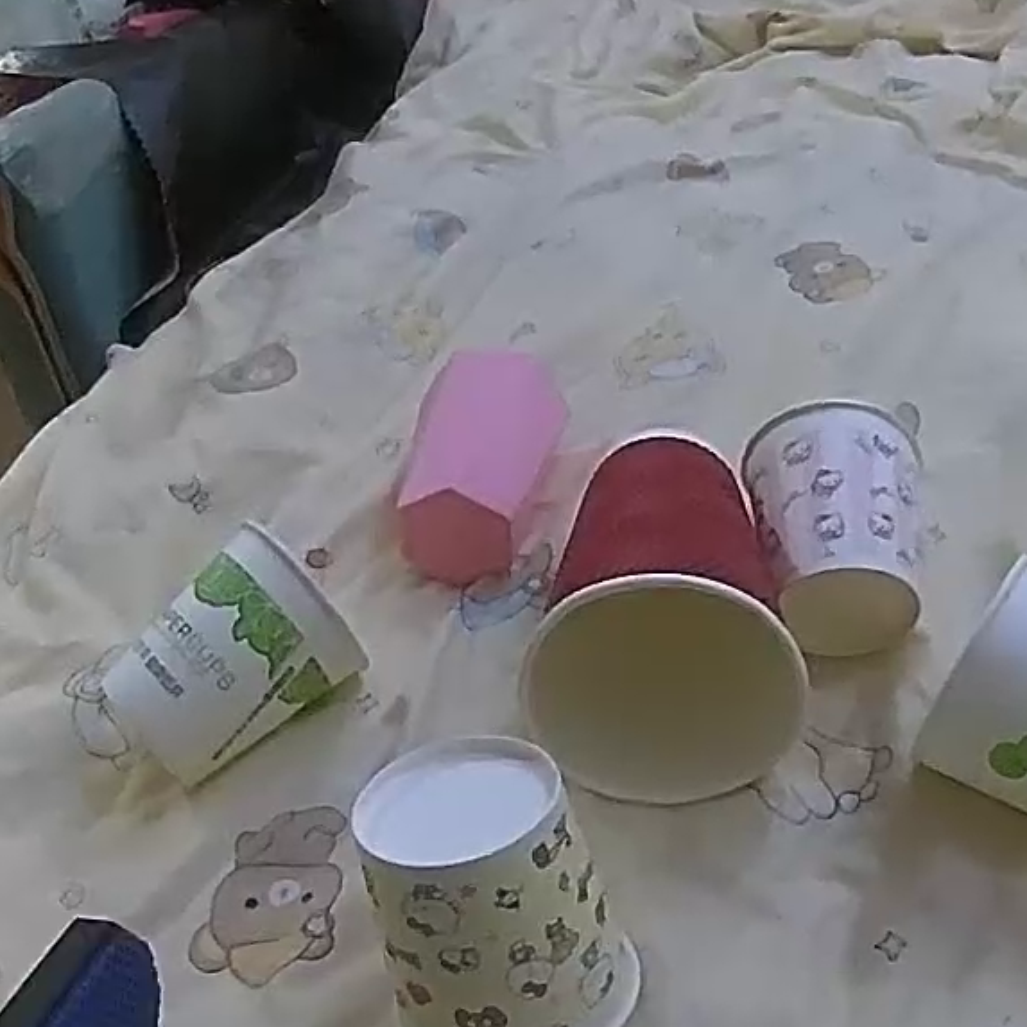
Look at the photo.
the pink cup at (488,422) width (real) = 5.6cm
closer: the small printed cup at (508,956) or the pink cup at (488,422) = the small printed cup
